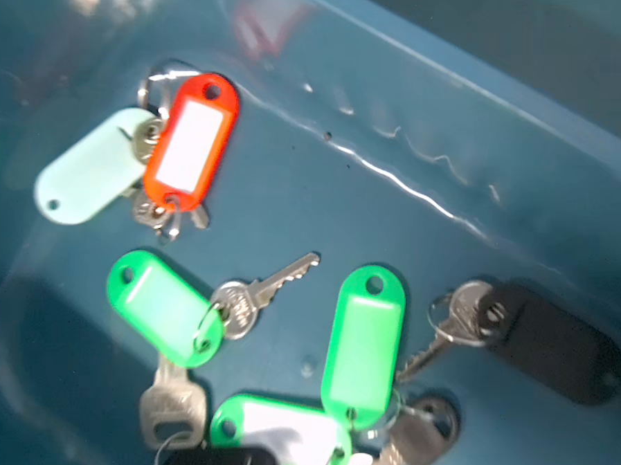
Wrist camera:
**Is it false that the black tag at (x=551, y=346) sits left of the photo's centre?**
yes

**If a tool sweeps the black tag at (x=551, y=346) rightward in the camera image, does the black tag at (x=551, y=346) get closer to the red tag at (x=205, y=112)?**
no

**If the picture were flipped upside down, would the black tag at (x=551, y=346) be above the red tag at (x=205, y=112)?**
yes

